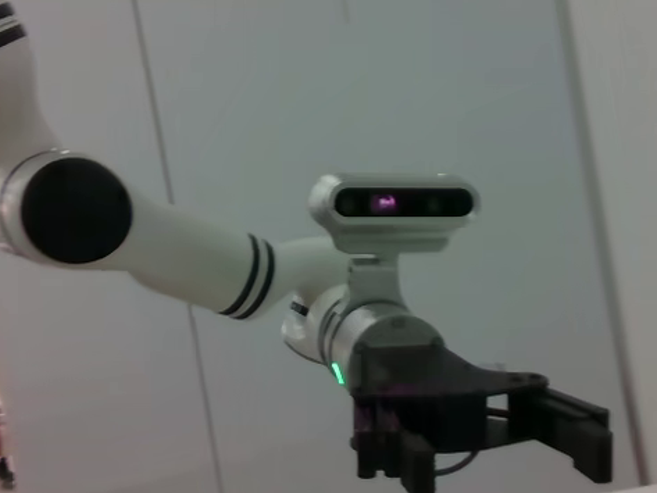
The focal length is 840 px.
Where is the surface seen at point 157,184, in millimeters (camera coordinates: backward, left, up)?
(-1517, 303, 111)

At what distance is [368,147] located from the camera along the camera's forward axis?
1.489m

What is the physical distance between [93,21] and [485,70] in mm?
697

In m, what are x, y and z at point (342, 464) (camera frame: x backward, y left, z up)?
(-1.500, -0.025, -0.386)

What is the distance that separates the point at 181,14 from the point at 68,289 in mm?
527

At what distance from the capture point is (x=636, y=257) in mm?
1323

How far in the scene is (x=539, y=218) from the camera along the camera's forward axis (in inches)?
57.60

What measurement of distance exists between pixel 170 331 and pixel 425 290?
0.460 metres

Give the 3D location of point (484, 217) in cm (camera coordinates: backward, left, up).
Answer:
(-147.3, -27.5, 5.2)

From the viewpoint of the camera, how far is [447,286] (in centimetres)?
148.2

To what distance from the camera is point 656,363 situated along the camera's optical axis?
1335mm

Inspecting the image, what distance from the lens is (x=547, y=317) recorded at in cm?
146.4

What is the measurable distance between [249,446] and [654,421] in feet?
2.287

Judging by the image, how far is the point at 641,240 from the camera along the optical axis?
1300 millimetres

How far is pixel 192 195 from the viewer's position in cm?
151.4

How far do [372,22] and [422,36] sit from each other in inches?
3.62

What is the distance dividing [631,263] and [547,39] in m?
0.416

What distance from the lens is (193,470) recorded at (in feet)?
4.991
